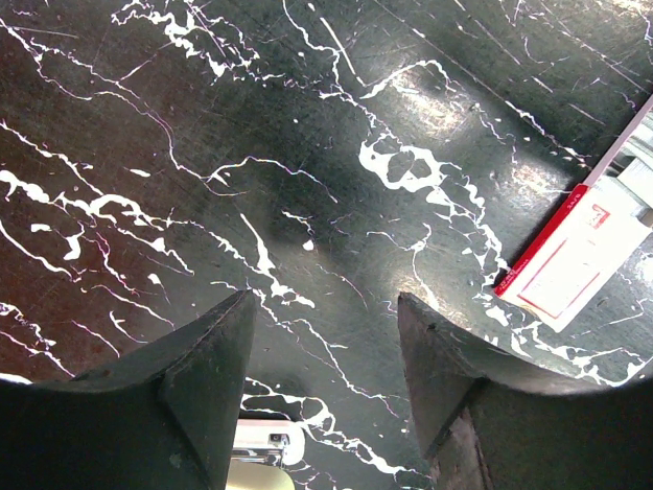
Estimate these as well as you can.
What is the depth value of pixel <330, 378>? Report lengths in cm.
24.3
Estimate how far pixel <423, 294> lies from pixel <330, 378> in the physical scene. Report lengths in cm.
7.6
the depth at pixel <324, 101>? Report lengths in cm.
19.6
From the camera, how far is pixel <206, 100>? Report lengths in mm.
199
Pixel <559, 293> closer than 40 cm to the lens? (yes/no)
Yes.
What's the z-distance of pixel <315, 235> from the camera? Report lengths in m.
0.216
